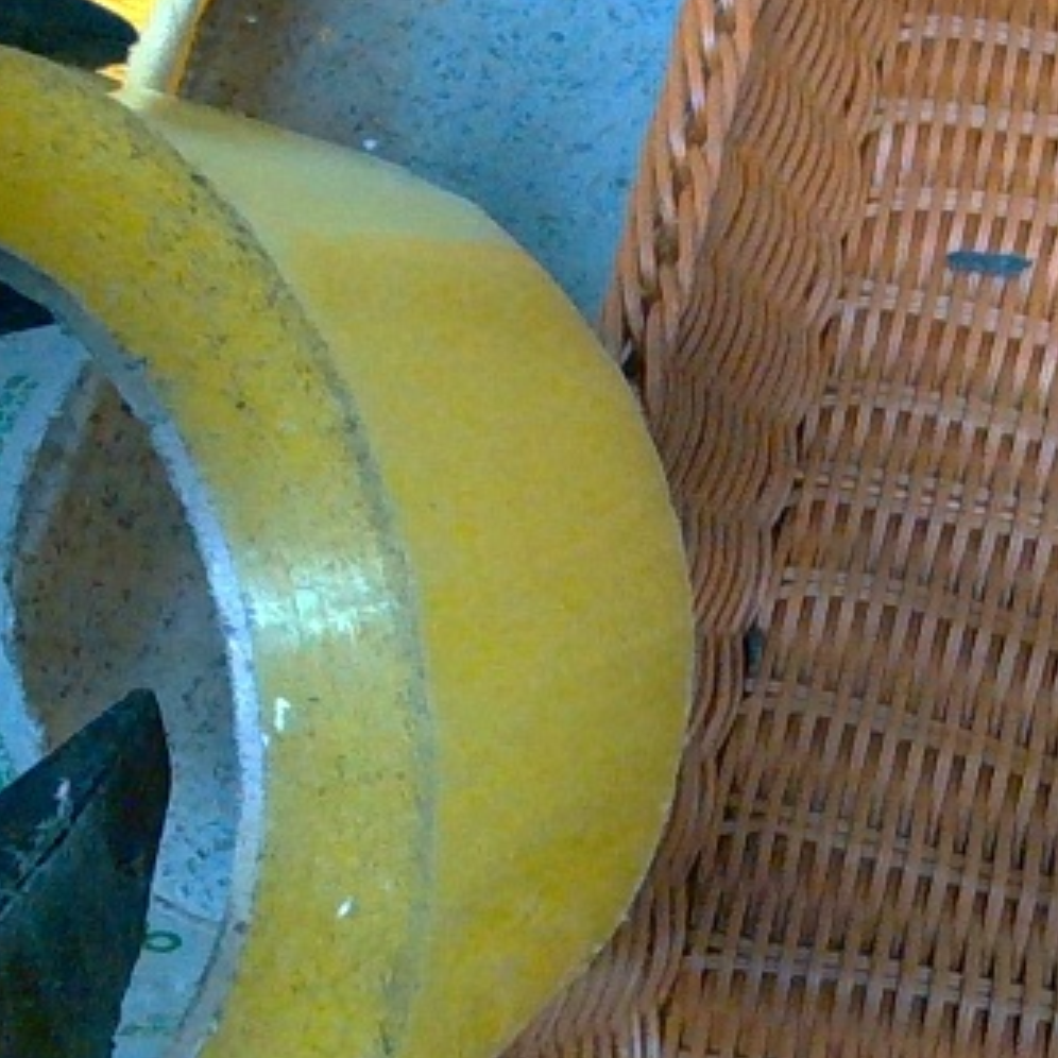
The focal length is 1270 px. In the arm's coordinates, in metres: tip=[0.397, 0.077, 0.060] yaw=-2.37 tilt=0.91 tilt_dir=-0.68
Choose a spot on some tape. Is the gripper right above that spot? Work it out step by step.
Tape: pixel (438, 485)
Going straight down, the gripper lands at: (672, 742)
Offset right in the image: about -0.014 m
Offset up in the image: about 0.014 m
Image right, in the arm's axes = (cos(yaw), sin(yaw)) = (cos(-2.37), sin(-2.37)) = (-0.717, -0.697)
Image up, in the arm's axes = (-sin(yaw), cos(yaw)) = (0.697, -0.717)
Move = offset right * image right + offset up * image up = -0.014 * (-0.717, -0.697) + 0.014 * (0.697, -0.717) = (0.020, 0.000) m
New position = tip + move = (0.397, 0.077) + (0.020, 0.000) = (0.417, 0.077) m
Length of the move = sqrt(0.020^2 + 0.000^2) = 0.02000 m
Lined up (within 0.02 m)? 0.02000 >= 0.02, so no
